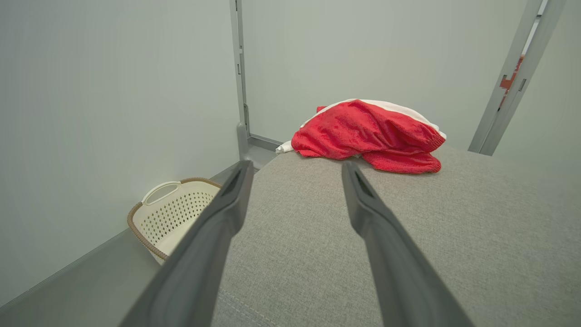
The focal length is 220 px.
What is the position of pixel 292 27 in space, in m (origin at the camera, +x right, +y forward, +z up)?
(0.011, 0.847, 0.498)

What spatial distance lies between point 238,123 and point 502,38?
0.850 metres

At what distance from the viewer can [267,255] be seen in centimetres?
25.1

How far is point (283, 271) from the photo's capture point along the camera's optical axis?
236 millimetres

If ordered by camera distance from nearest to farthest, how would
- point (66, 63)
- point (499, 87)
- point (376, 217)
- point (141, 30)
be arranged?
point (376, 217) → point (66, 63) → point (141, 30) → point (499, 87)

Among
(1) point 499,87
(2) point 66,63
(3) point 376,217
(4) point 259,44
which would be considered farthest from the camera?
(4) point 259,44

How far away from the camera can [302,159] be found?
16.69 inches

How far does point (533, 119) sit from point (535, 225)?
1.836 feet

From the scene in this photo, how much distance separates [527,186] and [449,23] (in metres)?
0.524

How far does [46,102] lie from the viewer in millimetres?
392

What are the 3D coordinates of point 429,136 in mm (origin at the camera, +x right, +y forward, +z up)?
(215, 341, 31)

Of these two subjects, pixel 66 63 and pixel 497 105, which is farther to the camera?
pixel 497 105

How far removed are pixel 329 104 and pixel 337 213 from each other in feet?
2.240

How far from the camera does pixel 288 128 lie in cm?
105.7

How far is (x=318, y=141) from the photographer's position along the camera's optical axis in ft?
1.384

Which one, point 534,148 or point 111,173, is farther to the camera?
point 534,148

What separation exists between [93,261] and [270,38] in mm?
938

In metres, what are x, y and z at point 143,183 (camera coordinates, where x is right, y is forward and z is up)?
(-0.399, 0.599, -0.074)

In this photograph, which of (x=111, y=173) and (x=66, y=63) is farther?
(x=111, y=173)

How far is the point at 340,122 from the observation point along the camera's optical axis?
1.319 feet

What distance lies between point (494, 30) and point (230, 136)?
869 millimetres

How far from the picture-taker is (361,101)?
408 mm

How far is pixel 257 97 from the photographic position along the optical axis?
107.2 cm
